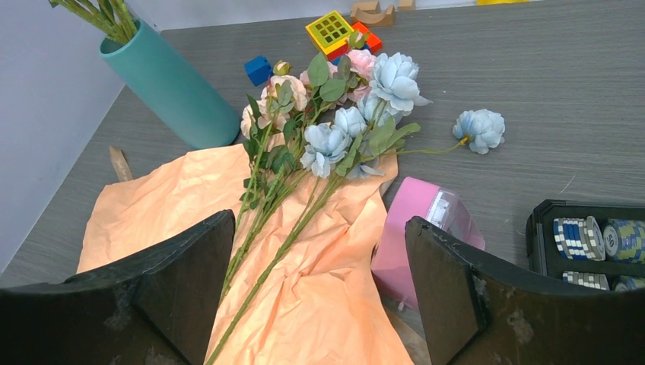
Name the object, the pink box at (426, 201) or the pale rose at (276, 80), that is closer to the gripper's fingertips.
pink box

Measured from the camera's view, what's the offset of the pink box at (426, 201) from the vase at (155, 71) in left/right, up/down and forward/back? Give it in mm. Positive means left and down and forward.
[-286, +157, -216]

